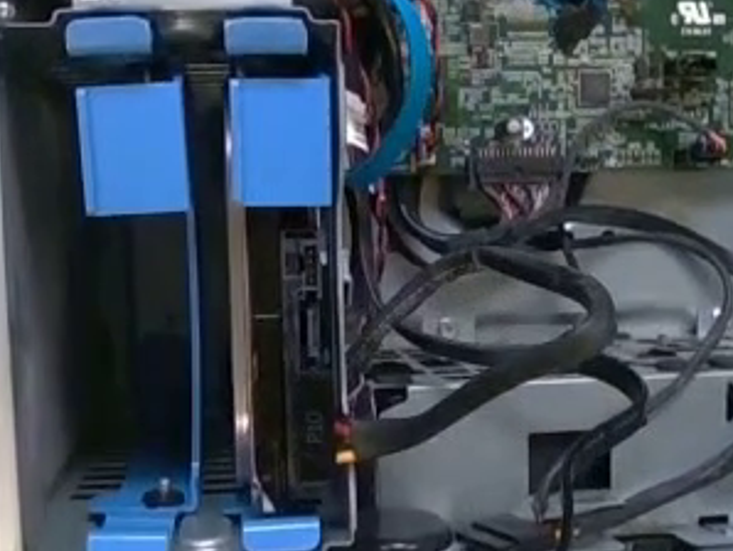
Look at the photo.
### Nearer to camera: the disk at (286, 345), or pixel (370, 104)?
The disk at (286, 345), I think.

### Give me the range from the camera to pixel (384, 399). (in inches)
The depth is 10.6 in.

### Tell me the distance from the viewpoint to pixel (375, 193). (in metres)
Close to 0.340 m.

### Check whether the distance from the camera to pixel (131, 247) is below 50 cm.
yes

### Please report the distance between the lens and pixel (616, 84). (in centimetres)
Roughly 35.7 cm from the viewpoint.

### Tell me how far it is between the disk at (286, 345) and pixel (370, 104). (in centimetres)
About 9.6 cm apart.

